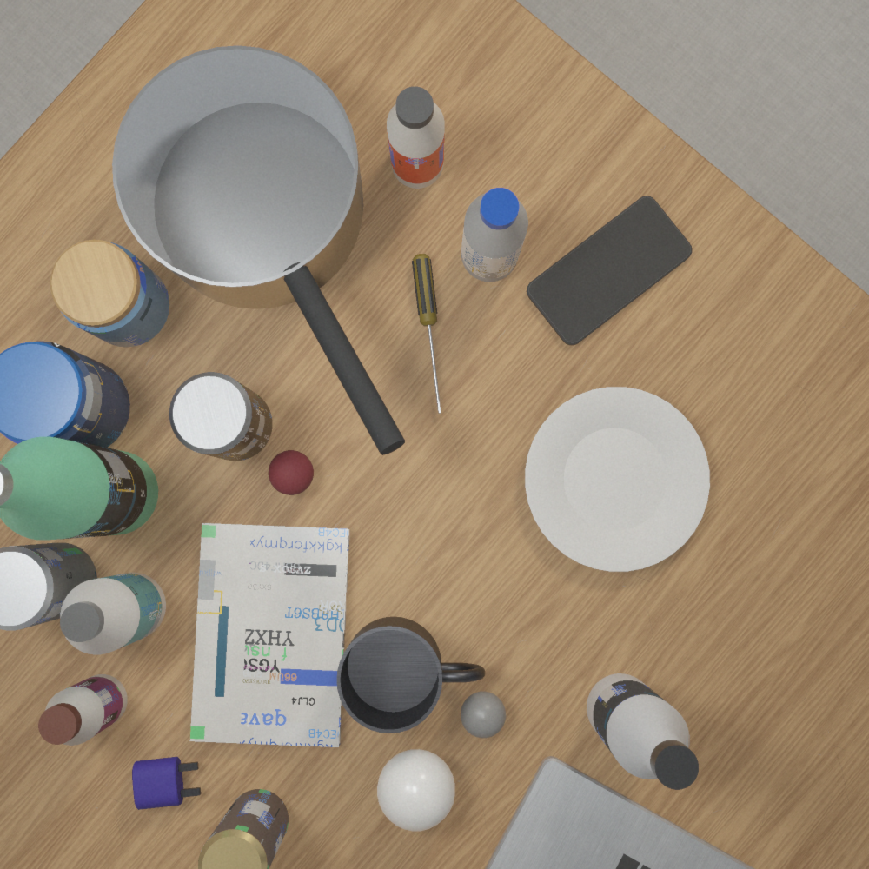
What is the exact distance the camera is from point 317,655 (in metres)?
0.98

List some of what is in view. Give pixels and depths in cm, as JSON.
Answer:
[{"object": "bottle", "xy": [416, 138], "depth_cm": 90.2}, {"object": "ball", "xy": [290, 472], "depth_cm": 96.1}]

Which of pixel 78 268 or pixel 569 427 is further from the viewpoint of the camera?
pixel 569 427

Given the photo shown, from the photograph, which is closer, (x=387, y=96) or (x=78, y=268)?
(x=78, y=268)

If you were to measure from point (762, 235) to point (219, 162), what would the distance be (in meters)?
0.50

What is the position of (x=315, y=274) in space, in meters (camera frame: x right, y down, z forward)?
(-0.102, -0.137, 0.953)

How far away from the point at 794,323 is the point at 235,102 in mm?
548

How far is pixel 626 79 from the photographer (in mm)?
1976

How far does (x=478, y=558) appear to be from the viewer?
996 mm

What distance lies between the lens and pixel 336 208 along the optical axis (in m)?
1.01

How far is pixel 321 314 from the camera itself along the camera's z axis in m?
0.89

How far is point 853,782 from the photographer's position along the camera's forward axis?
0.98m

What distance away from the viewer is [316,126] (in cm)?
101.9

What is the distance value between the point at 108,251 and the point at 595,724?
562 millimetres

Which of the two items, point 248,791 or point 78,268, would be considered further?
point 248,791

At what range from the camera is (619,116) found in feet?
3.36

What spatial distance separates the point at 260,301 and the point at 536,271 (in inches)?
9.88

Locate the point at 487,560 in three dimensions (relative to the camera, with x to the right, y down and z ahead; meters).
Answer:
(0.047, 0.113, 0.996)
